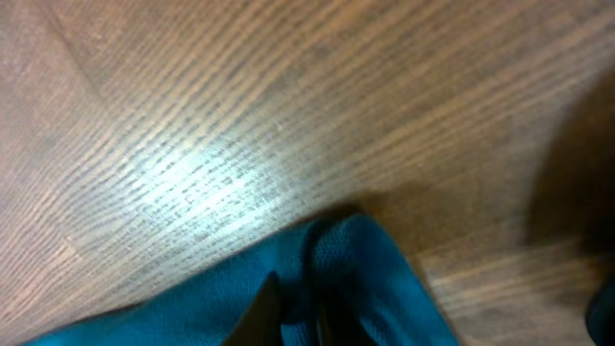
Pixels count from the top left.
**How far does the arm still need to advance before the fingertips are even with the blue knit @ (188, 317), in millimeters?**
Depth-wise, along the approach, the blue knit @ (188, 317) lies in front of the fingers by 18mm.

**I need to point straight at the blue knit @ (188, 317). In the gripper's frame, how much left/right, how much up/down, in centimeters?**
Aligning the claw with the blue knit @ (188, 317) in the gripper's own frame takes 5cm to the left and 4cm down.

